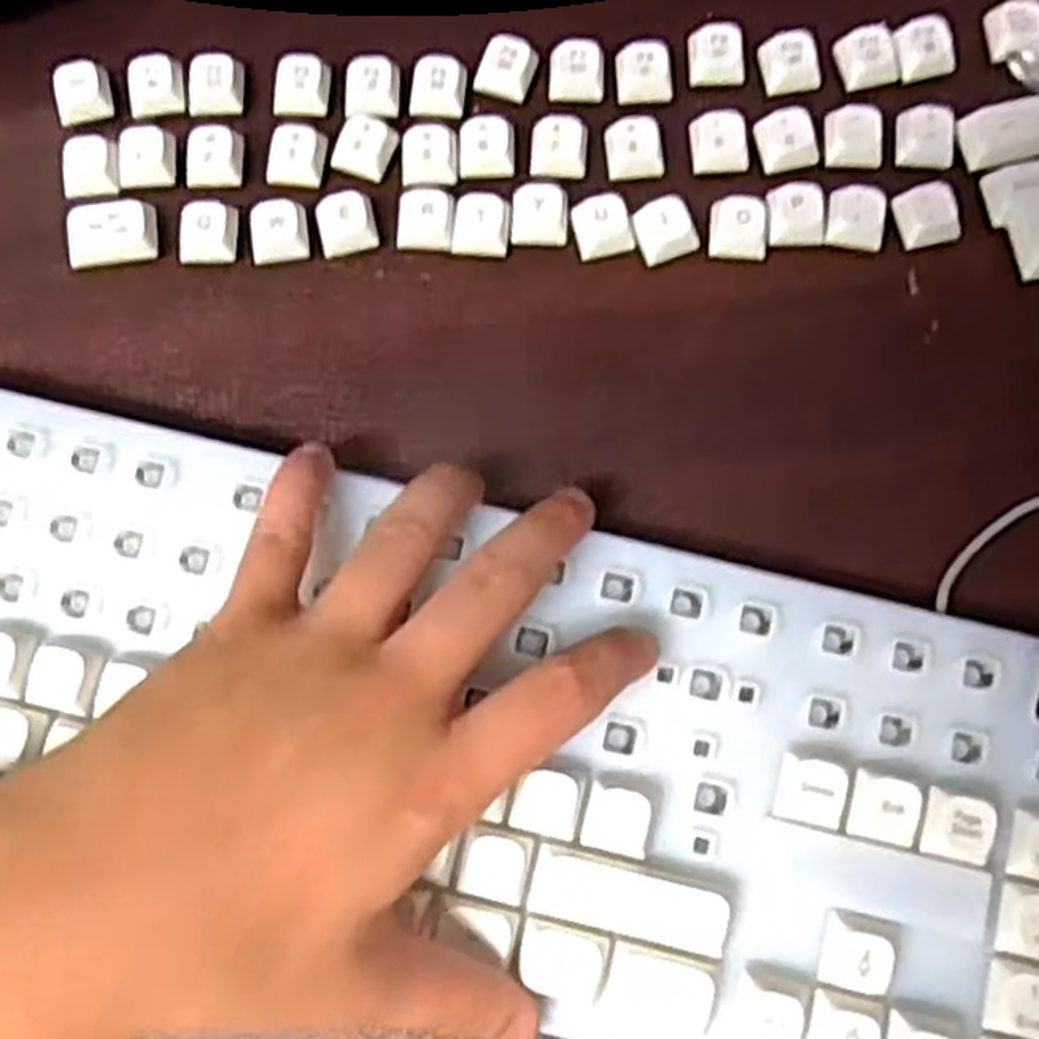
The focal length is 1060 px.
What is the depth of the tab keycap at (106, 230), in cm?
33.3
